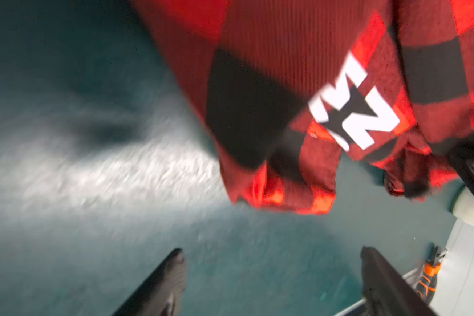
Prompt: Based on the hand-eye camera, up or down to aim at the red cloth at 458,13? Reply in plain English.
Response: That's a move up.

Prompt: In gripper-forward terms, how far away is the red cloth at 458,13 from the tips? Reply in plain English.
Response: Looks like 6.6cm.

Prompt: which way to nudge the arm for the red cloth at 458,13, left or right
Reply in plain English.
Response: Looks like right.

